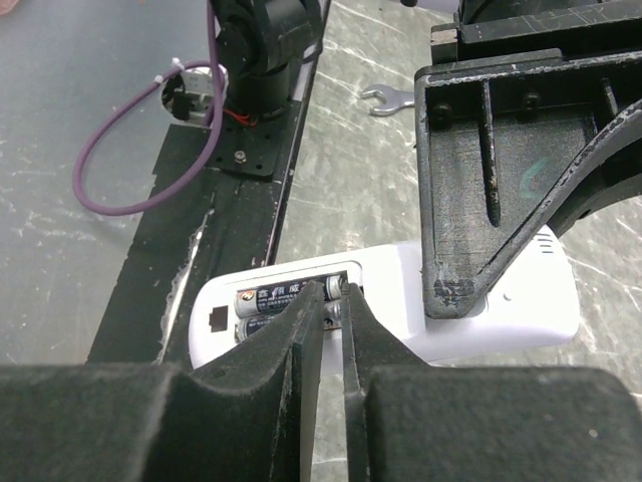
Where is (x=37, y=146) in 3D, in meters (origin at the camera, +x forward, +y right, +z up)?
(0.433, -0.273, 0.092)

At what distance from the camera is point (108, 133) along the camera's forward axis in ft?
1.46

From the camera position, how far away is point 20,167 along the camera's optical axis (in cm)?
42.0

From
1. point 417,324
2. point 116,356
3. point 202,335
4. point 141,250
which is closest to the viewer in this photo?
point 417,324

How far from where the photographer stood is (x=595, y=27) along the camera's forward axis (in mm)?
138

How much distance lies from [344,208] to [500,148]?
29.5 centimetres

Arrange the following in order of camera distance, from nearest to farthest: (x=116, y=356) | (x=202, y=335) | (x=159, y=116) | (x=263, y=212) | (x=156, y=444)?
(x=156, y=444) < (x=202, y=335) < (x=116, y=356) < (x=263, y=212) < (x=159, y=116)

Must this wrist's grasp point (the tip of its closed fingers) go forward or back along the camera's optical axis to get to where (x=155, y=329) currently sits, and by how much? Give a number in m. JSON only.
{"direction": "forward", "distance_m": 0.211}

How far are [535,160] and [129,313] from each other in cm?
33.0

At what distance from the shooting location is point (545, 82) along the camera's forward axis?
0.14 m

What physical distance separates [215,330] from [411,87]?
0.45 m

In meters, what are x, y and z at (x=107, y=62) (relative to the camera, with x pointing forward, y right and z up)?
(0.491, -0.235, 0.197)

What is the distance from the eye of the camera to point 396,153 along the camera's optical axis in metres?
0.48

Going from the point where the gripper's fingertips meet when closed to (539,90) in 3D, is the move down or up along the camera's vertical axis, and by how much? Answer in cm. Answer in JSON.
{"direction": "up", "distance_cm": 6.9}

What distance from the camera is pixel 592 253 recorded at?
44.4cm

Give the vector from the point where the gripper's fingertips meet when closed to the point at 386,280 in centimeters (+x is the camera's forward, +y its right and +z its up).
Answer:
(0.4, 2.0, 0.4)

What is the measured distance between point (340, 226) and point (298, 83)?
0.630 feet

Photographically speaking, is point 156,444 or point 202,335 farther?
point 202,335

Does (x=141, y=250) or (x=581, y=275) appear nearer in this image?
(x=141, y=250)

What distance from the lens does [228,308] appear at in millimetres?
167

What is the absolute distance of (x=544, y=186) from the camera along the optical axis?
137mm

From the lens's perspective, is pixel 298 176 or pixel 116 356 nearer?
pixel 116 356

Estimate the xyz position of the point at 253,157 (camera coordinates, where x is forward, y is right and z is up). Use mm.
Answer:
(444, -68, 85)

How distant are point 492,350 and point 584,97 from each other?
0.301 feet

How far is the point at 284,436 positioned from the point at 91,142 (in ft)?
1.45

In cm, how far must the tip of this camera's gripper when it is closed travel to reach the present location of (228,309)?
4.3

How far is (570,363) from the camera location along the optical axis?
38.6cm
